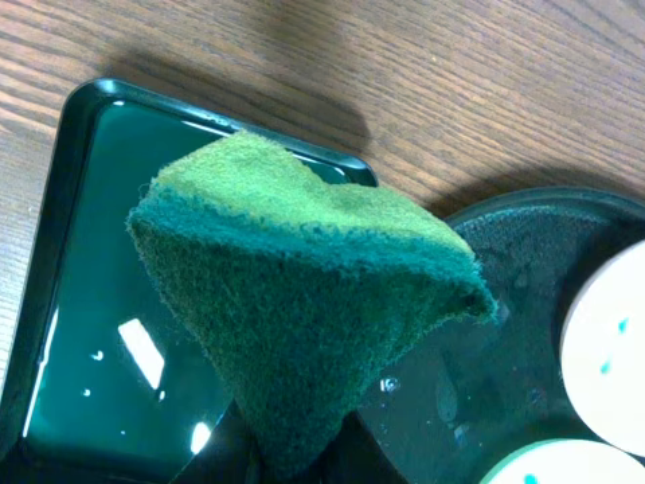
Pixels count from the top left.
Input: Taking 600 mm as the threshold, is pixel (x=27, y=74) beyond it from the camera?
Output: No.
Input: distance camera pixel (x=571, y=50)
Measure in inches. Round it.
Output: Estimated at 13 in.
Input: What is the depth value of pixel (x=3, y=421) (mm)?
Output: Estimated at 255 mm.
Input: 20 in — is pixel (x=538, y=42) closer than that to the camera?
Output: Yes.
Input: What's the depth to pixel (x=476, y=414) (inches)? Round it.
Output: Estimated at 14 in.
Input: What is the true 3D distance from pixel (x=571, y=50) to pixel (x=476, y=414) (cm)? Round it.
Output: The distance is about 29 cm.
